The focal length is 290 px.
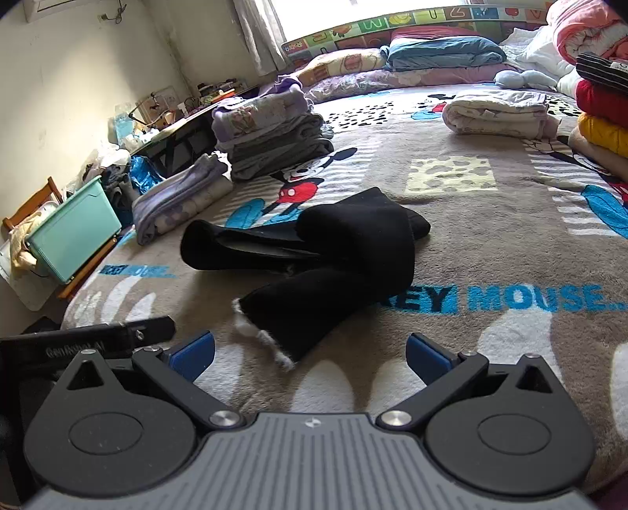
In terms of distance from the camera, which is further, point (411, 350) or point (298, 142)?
point (298, 142)

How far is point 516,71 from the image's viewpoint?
2.541 ft

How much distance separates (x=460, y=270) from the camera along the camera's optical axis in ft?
0.864

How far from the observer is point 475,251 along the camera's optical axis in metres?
0.273

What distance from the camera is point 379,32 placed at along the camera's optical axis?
4.032ft

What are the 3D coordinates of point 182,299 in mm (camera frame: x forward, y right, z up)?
(383, -179, -46)

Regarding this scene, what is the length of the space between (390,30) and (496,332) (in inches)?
67.71

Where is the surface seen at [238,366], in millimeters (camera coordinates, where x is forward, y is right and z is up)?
(272, -72, -99)

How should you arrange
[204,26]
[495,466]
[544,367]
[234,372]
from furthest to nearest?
[204,26], [234,372], [544,367], [495,466]

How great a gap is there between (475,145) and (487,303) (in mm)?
371

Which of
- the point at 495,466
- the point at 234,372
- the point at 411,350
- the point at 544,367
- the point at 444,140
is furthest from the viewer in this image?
the point at 444,140

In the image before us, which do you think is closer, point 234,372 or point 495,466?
point 495,466

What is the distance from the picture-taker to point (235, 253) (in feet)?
1.100

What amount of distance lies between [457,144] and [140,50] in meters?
2.289

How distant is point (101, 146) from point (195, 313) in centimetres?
149.2

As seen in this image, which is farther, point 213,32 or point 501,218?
point 213,32

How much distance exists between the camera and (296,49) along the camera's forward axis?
1.454m

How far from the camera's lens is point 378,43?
1.286m

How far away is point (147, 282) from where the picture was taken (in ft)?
1.503

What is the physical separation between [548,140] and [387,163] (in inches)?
13.51

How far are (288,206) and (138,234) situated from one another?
1.184 ft

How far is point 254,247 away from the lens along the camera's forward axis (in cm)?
33.7

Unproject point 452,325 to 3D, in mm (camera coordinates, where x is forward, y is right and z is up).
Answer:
(225, 120, -50)
